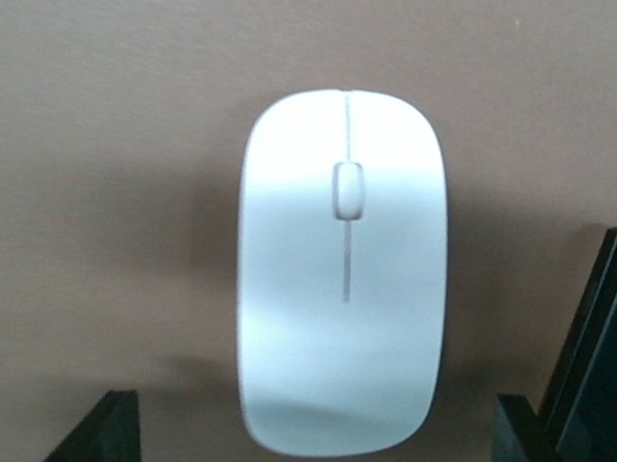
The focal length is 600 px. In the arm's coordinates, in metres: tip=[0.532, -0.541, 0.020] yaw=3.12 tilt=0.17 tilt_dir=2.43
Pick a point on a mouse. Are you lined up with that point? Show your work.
Mouse: at (344, 267)
Spot straight below the gripper: (317, 407)
Offset right in the image ~ 0.008 m
Offset up in the image ~ 0.040 m
Image right, in the arm's axes = (cos(yaw), sin(yaw)) = (cos(3.12), sin(3.12)) = (-1.000, 0.022)
Image up, in the arm's axes = (-sin(yaw), cos(yaw)) = (-0.022, -1.000)
Move = offset right * image right + offset up * image up = 0.008 * (-1.000, 0.022) + 0.040 * (-0.022, -1.000) = (-0.009, -0.040) m
Target = tip + move = (0.532, -0.541) + (-0.009, -0.040) = (0.523, -0.581) m
Distance to move = sqrt((-0.009)**2 + (-0.040)**2) = 0.041 m
Lined up (within 0.02 m)? 0.041 >= 0.02, so no
